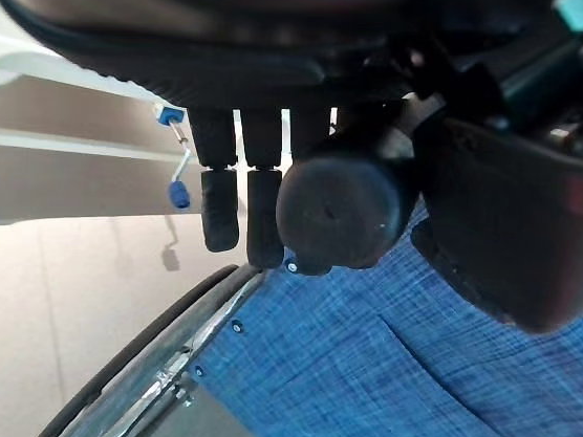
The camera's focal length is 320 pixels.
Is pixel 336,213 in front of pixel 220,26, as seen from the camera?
No

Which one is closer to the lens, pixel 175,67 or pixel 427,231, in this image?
Pixel 175,67

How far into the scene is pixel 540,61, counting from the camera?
4.9 centimeters

